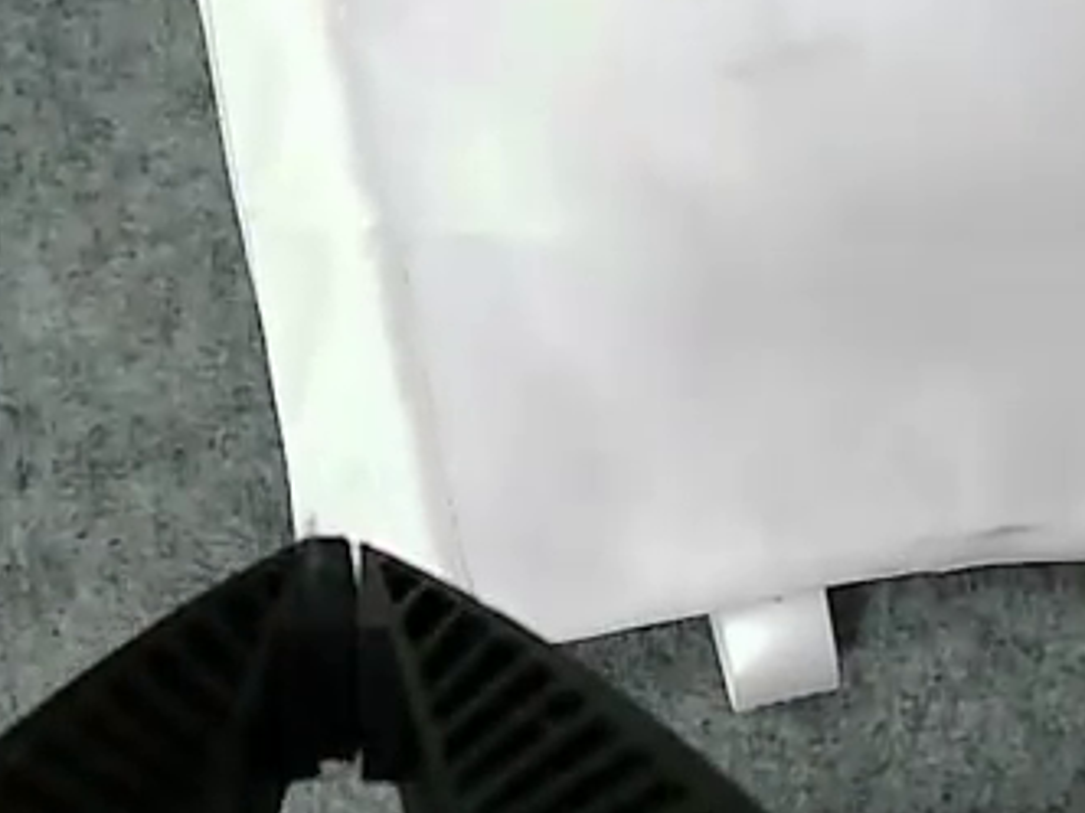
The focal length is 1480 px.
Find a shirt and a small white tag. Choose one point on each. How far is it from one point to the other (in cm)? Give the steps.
Shirt: at (874, 93), depth ≈ 19.2 cm
Small white tag: at (776, 644), depth ≈ 19.4 cm
Gap in the image plane ≈ 7.3 cm
Depth gap = 19.4 - 19.2 = 0.2 cm
Total distance = sqrt(gap in the image plane^2 + depth gap^2) = sqrt(7.3^2 + 0.2^2) = 7.3 cm
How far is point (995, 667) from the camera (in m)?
0.190
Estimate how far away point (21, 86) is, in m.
0.209
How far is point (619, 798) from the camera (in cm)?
9.8
